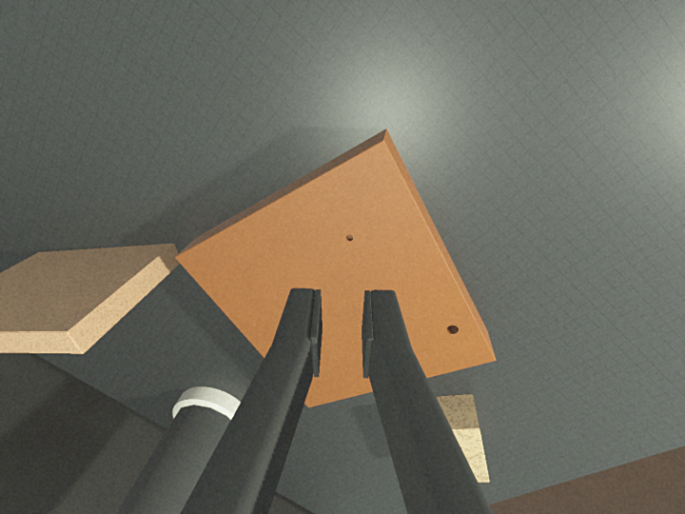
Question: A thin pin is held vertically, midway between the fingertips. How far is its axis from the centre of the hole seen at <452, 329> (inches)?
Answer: 5.2

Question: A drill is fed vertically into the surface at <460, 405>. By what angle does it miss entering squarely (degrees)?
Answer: 90

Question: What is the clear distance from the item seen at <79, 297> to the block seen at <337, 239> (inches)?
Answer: 1.0

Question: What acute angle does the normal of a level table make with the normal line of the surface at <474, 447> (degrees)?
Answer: 0

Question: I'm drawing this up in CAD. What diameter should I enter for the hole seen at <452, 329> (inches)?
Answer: 0.3

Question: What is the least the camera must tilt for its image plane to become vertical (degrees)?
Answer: 58

